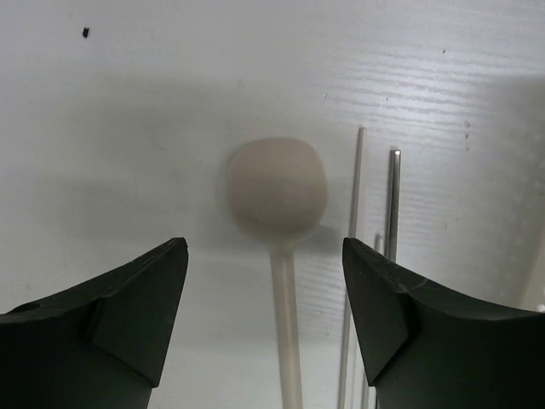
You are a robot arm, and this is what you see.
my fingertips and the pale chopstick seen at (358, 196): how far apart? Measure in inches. That's about 2 inches.
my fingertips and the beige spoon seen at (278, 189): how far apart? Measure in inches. That's about 1 inch.
